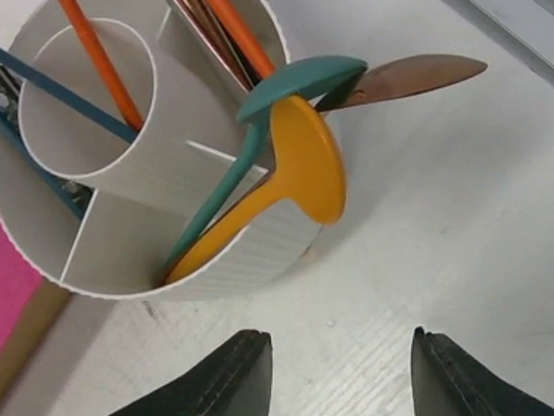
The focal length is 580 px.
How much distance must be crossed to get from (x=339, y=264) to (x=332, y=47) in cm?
12.1

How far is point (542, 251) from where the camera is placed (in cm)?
26.6

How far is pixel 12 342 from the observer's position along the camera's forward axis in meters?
0.323

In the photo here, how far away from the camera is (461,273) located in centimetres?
27.8

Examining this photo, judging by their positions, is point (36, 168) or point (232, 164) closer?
point (232, 164)

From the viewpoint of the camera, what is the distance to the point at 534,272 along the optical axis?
26.5 centimetres

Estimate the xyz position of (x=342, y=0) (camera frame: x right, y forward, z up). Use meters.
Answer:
(0.037, 0.334, 0.115)

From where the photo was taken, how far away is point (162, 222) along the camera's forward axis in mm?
281

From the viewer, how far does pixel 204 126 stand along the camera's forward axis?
24.0 centimetres

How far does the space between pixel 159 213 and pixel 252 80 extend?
0.075 meters

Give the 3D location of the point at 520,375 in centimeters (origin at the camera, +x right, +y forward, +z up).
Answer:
(11.6, 25.9, -7.9)

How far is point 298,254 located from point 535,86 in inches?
5.68

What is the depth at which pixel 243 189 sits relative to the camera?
235 millimetres

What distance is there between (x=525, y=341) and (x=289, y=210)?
132 millimetres

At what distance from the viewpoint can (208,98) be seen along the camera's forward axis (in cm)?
24.5

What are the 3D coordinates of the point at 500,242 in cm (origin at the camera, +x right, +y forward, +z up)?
(10.9, 27.4, -1.7)

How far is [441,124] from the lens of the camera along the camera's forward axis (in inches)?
11.66

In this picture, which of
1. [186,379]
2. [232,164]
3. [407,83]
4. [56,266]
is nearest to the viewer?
[186,379]

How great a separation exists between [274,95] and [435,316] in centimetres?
16.2

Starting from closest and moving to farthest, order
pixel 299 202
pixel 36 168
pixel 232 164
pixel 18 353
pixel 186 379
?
1. pixel 186 379
2. pixel 299 202
3. pixel 232 164
4. pixel 36 168
5. pixel 18 353

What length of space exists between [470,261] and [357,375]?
8.1cm

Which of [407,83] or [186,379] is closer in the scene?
[186,379]

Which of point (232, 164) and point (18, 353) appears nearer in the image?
point (232, 164)
